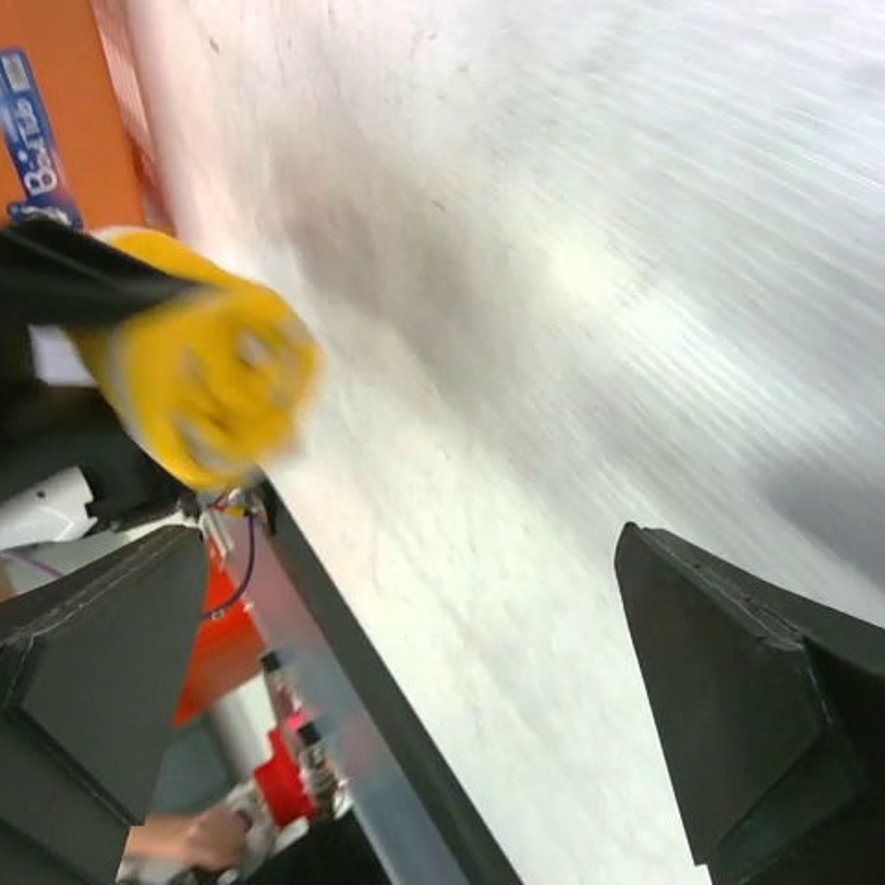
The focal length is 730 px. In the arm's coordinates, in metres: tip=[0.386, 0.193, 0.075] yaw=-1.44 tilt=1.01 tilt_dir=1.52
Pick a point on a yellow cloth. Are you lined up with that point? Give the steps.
Yellow cloth: at (209, 377)
Where the gripper would land if lowered vertically: (633, 420)
Offset right in the picture ≈ -0.096 m
Offset up in the picture ≈ -0.018 m (measured in the arm's xy plane; from this camera angle, the point appears above the landing spot)
Picture right, in the arm's axes = (cos(yaw), sin(yaw)) = (cos(-1.44), sin(-1.44)) = (0.130, -0.991)
Picture up, in the arm's axes = (-sin(yaw), cos(yaw)) = (0.991, 0.130)
Move = offset right × picture right + offset up × picture up = -0.096 × (0.130, -0.991) + (-0.018) × (0.991, 0.130) = (-0.030, 0.093) m
New position = tip + move = (0.386, 0.193) + (-0.030, 0.093) = (0.356, 0.286) m
Distance to move = √((-0.030)² + 0.093²) = 0.098 m
Lined up (within 0.02 m)? 0.098 ≥ 0.02, so no
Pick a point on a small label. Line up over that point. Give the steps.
Small label: at (4, 72)
Where the gripper would land if lowered vertically: (633, 420)
Offset right in the picture ≈ -0.428 m
Offset up in the picture ≈ -0.002 m
Picture right, in the arm's axes = (cos(yaw), sin(yaw)) = (cos(-1.44), sin(-1.44)) = (0.130, -0.991)
Picture up, in the arm's axes = (-sin(yaw), cos(yaw)) = (0.991, 0.130)
Move = offset right × picture right + offset up × picture up = -0.428 × (0.130, -0.991) + (-0.002) × (0.991, 0.130) = (-0.058, 0.424) m
New position = tip + move = (0.386, 0.193) + (-0.058, 0.424) = (0.328, 0.617) m
Distance to move = √((-0.058)² + 0.424²) = 0.428 m
Lined up before moving (within 0.02 m)? 0.428 ≥ 0.02, so no
